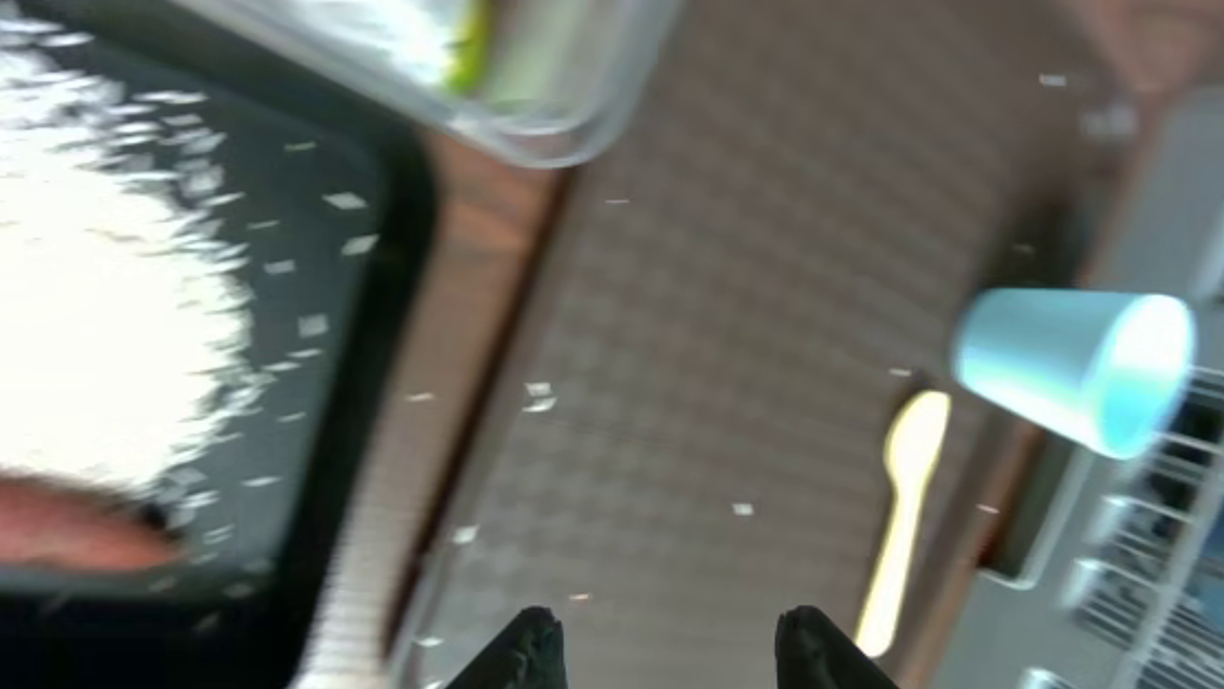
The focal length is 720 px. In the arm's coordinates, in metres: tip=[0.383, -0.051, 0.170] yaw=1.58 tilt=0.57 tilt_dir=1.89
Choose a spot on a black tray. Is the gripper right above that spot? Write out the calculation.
Black tray: pixel (141, 654)
Going straight down, the gripper lands at: (387, 359)
Offset right in the picture: about -0.083 m
Offset up in the picture: about -0.084 m
Picture right, in the arm's axes = (cos(yaw), sin(yaw)) = (cos(1.58), sin(1.58)) = (-0.009, 1.000)
Picture up, in the arm's axes = (-sin(yaw), cos(yaw)) = (-1.000, -0.009)
Move = offset right * picture right + offset up * picture up = -0.083 * (-0.009, 1.000) + (-0.084) * (-1.000, -0.009) = (0.085, -0.082) m
Target = tip + move = (0.383, -0.051) + (0.085, -0.082) = (0.468, -0.133) m
Length of the move = sqrt(0.085^2 + (-0.082)^2) = 0.118 m
Lined up (within 0.02 m)? 0.118 >= 0.02, so no
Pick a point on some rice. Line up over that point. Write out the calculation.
Rice: pixel (108, 379)
Going straight down, the gripper lands at: (387, 359)
Offset right in the picture: about -0.075 m
Offset up in the picture: about 0.004 m
Picture right, in the arm's axes = (cos(yaw), sin(yaw)) = (cos(1.58), sin(1.58)) = (-0.009, 1.000)
Picture up, in the arm's axes = (-sin(yaw), cos(yaw)) = (-1.000, -0.009)
Move = offset right * picture right + offset up * picture up = -0.075 * (-0.009, 1.000) + 0.004 * (-1.000, -0.009) = (-0.003, -0.075) m
Target = tip + move = (0.383, -0.051) + (-0.003, -0.075) = (0.380, -0.126) m
Length of the move = sqrt((-0.003)^2 + (-0.075)^2) = 0.075 m
Lined up already (within 0.02 m)? 0.075 >= 0.02, so no
